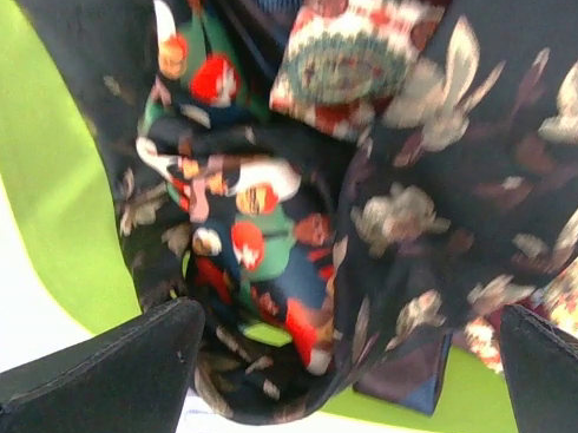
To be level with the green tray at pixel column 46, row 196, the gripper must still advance 5.7 centimeters.
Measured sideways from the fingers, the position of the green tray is 11.7 centimeters left.
